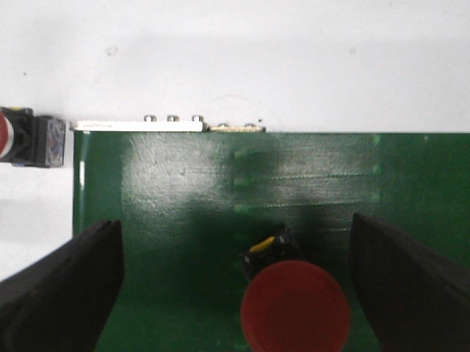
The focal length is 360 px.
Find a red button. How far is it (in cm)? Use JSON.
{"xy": [294, 304], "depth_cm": 11.9}
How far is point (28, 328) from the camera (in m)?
0.064
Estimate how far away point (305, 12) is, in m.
0.270
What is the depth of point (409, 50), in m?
0.265
